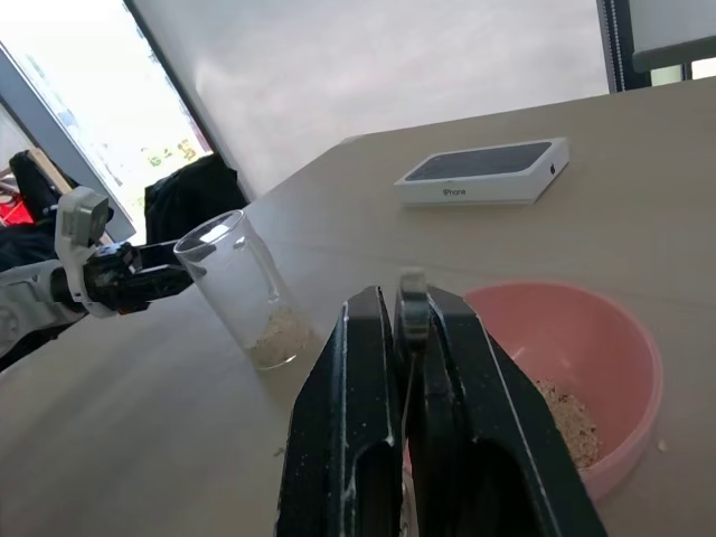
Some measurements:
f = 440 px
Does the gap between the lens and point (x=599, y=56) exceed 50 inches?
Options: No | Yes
No
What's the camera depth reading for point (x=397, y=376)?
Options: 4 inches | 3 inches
3 inches
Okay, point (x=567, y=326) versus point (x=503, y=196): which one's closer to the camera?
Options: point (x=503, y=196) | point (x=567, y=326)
point (x=567, y=326)
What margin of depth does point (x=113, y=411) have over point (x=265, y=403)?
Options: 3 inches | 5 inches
3 inches
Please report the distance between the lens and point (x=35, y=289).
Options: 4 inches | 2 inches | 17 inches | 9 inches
17 inches
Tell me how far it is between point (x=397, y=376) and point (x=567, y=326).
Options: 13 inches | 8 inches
8 inches
